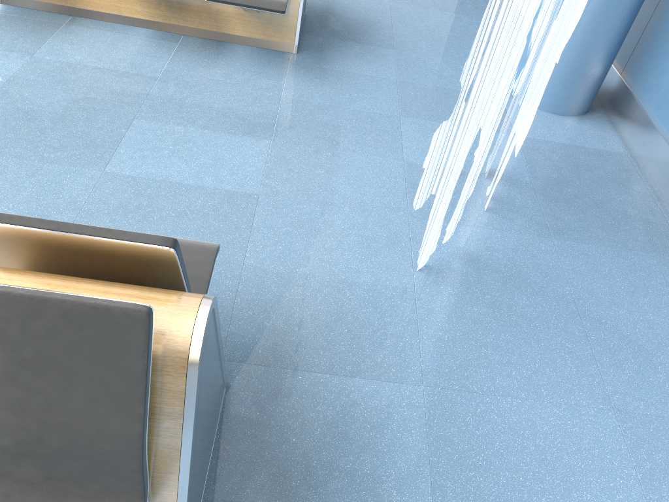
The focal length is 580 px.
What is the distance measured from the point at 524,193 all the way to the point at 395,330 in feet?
4.37

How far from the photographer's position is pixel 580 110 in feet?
12.9

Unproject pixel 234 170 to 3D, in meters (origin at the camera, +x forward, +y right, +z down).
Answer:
(2.90, -0.50, -0.40)

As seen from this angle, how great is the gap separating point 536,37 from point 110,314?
1.77 m

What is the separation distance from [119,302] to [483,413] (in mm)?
1459

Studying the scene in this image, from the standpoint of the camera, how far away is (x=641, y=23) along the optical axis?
3846mm

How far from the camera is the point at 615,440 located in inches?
82.0

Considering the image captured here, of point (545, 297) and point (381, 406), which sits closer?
point (381, 406)

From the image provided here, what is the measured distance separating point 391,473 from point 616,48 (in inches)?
124

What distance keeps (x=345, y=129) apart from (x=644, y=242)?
5.62 feet

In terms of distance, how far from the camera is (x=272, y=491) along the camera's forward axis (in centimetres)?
175

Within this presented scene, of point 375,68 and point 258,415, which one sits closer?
point 258,415

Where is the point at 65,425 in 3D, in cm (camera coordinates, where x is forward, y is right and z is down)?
(114, -53, 34)

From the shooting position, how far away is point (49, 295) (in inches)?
41.2

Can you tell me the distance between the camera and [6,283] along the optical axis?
118 cm

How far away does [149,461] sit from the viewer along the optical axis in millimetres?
1264

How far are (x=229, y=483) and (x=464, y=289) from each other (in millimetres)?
1299

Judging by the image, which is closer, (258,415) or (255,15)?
(258,415)

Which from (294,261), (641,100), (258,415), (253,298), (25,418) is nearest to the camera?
(25,418)

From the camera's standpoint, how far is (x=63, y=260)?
1304mm

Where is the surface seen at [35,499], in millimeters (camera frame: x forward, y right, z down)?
(1246, -643, 533)

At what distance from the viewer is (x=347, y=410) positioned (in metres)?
2.00

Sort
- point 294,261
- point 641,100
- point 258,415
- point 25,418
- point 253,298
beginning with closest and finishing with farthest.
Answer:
point 25,418 < point 258,415 < point 253,298 < point 294,261 < point 641,100
